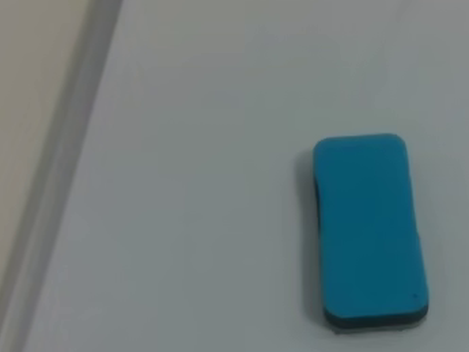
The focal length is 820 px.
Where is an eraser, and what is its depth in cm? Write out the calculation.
Position in the image: (367, 230)
Endpoints: (319, 235), (417, 228)
Size in the image = √((417 − 319)² + (235 − 228)²) = 98 px
Actual size ≈ 4.3 cm
Depth = focal length × actual size ÷ size in the image = 820 × 4.3 ÷ 98 = 36.0 cm
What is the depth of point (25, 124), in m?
0.41
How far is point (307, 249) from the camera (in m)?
0.37
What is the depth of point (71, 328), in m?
0.35
